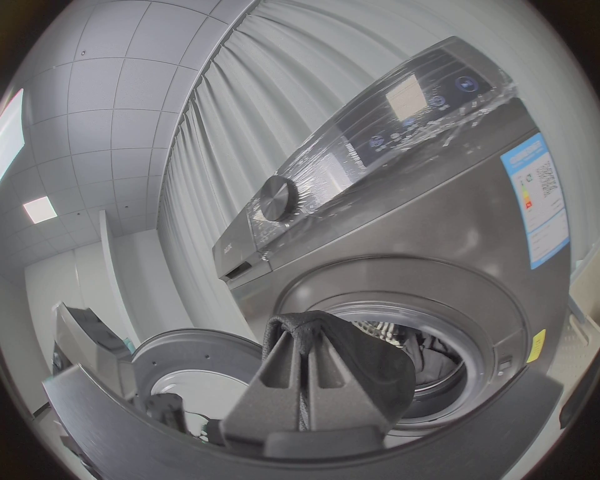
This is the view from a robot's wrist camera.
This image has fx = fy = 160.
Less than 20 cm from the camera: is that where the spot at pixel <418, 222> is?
Yes

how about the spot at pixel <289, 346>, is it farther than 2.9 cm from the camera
Yes

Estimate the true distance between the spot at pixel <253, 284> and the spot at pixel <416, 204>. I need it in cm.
29.7 cm

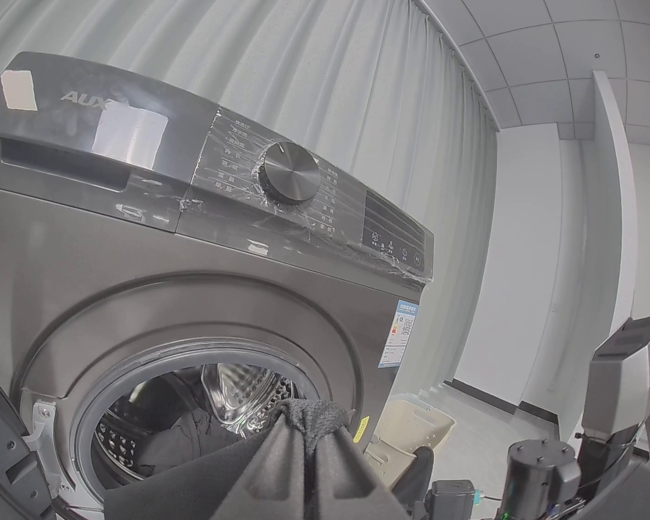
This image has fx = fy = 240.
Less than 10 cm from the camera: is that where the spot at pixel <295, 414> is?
Yes

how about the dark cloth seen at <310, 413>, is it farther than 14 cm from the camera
No

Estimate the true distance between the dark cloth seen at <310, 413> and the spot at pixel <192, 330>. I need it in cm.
17.5 cm

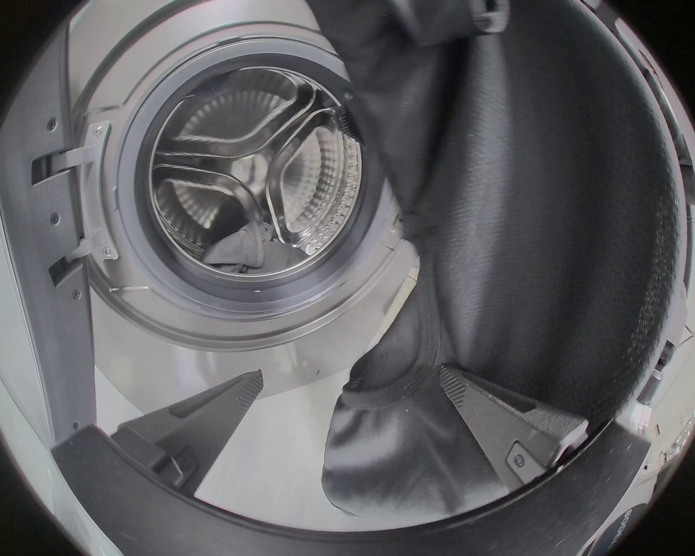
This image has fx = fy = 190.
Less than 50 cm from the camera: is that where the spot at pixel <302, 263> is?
Yes

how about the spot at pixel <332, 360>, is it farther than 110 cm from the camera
No

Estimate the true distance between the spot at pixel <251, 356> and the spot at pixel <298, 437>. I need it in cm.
25.5 cm

